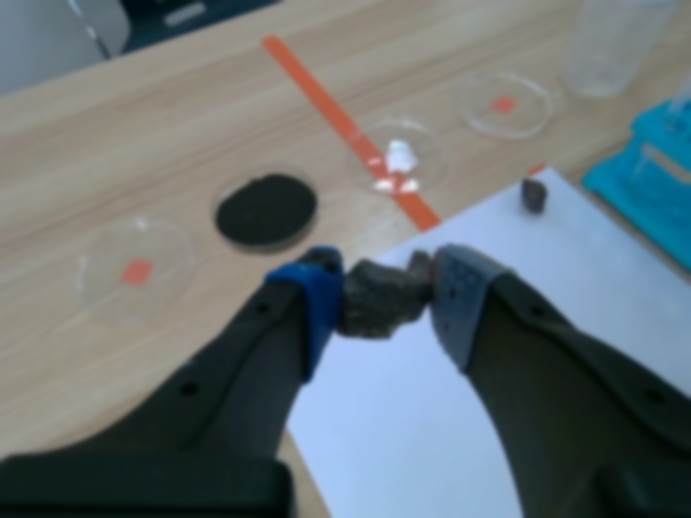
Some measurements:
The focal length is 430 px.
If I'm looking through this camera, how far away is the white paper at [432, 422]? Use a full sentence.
The white paper at [432, 422] appears at a camera distance of 10.4 inches.

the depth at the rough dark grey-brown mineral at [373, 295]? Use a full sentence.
In camera coordinates, the rough dark grey-brown mineral at [373, 295] has a depth of 5.5 inches.

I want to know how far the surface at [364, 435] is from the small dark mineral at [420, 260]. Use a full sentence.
The surface at [364, 435] and the small dark mineral at [420, 260] sit about 4.9 inches from each other.

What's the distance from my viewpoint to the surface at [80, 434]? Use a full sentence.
The distance between the lens and the surface at [80, 434] is 10.5 inches.

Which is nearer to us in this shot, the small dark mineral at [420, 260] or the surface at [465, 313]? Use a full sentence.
Checking the small dark mineral at [420, 260] against the surface at [465, 313], the one with less depth is the surface at [465, 313].

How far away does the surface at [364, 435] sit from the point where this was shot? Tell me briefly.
The depth of the surface at [364, 435] is 10.3 inches.

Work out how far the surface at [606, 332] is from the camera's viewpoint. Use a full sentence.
The z-distance from the camera to the surface at [606, 332] is 11.4 inches.

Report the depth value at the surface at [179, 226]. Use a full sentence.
The camera sees the surface at [179, 226] at a depth of 13.9 inches.

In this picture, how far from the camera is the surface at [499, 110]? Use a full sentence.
From the lens, the surface at [499, 110] is about 16.3 inches away.

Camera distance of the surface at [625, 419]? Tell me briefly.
The surface at [625, 419] is at a depth of 2.8 inches.

